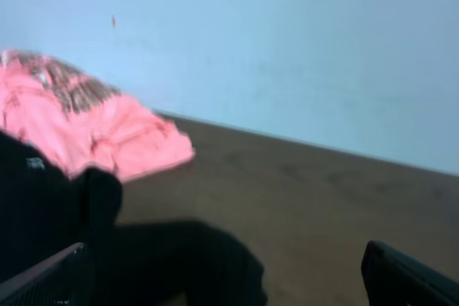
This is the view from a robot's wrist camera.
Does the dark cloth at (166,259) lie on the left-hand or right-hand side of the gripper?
Left
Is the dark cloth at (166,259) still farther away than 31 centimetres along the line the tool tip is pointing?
No
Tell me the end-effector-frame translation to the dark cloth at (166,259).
6.3 centimetres to the left, then 17.5 centimetres down, then 16.7 centimetres forward
